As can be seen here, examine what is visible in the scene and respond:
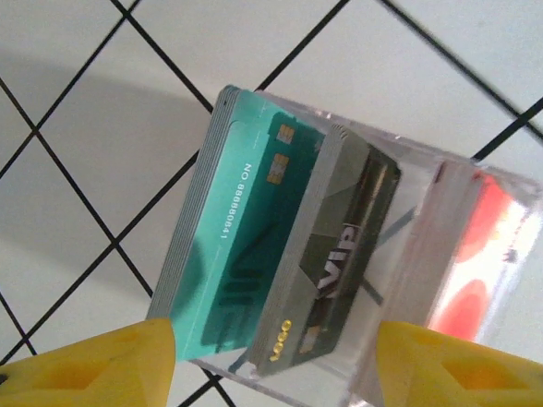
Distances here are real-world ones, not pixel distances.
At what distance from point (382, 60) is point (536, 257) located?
0.112m

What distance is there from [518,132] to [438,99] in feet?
0.120

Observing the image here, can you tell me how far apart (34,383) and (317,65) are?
17.2cm

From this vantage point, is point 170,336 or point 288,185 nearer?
point 170,336

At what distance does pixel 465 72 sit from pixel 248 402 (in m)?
0.196

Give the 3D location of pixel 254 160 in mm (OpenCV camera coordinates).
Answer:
(-6, -15, 123)

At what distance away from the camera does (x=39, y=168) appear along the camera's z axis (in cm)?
24.2

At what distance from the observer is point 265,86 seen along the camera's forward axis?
0.637 feet

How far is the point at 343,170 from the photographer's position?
0.120 m

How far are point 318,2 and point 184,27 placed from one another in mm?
78

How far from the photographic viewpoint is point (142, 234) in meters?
0.216

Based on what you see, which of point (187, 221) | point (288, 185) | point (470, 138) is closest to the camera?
point (187, 221)

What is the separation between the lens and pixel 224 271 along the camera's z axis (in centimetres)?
12.9

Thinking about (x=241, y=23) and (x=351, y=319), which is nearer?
(x=351, y=319)

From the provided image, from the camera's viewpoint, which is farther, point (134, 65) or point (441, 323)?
point (134, 65)

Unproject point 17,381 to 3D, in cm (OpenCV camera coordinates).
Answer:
(-4.4, 3.1, 6.2)

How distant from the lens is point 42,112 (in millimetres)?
242

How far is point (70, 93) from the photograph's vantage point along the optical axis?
0.235m

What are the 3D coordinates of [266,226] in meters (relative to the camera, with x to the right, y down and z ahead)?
(-0.002, 0.009, 0.137)

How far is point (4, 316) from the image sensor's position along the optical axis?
24.9 cm

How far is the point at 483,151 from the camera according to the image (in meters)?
0.162

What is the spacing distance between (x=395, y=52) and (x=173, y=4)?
0.430ft

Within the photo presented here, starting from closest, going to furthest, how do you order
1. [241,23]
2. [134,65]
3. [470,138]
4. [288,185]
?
1. [288,185]
2. [470,138]
3. [241,23]
4. [134,65]
